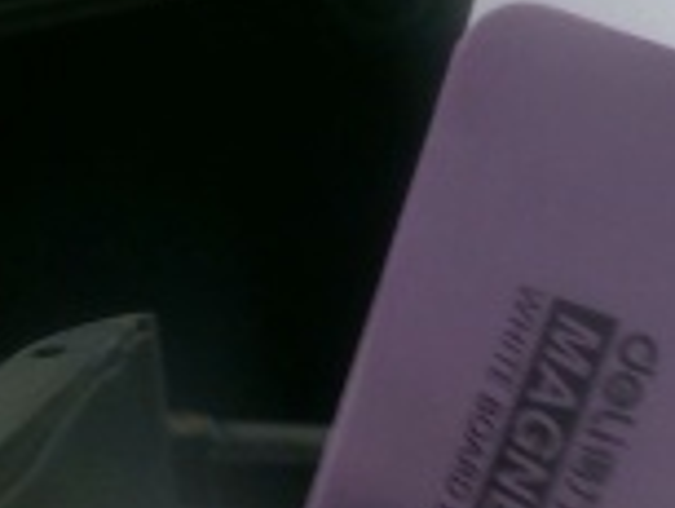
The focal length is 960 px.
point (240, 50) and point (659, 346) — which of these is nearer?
point (659, 346)

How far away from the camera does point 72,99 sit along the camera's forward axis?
1.217 meters

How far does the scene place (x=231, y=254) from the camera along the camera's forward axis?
4.337ft

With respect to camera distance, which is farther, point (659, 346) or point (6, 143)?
point (6, 143)

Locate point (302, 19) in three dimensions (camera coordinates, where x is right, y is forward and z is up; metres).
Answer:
(-0.042, 1.383, 0.326)

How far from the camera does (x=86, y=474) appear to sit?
8.1 cm

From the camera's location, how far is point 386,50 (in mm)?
1454

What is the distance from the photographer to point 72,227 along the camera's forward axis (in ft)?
3.996

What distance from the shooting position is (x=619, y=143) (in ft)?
0.346

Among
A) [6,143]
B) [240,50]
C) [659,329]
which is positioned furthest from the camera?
[240,50]

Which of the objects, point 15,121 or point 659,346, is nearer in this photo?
point 659,346

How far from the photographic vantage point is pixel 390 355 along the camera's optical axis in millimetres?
119

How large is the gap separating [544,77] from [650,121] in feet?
0.046

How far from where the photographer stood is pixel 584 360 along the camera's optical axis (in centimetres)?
10.9

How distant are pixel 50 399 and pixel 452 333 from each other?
0.166 ft

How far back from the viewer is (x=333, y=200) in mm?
1401

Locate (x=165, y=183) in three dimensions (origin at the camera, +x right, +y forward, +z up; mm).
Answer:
(-210, 1274, 88)

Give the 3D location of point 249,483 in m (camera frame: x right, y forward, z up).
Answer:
(-0.014, 0.159, -0.037)

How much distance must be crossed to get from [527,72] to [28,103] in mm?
1153

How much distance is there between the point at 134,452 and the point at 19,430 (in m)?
0.017

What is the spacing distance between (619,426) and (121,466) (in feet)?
0.184

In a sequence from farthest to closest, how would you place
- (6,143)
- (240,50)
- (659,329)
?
1. (240,50)
2. (6,143)
3. (659,329)

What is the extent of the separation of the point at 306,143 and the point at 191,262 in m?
0.237
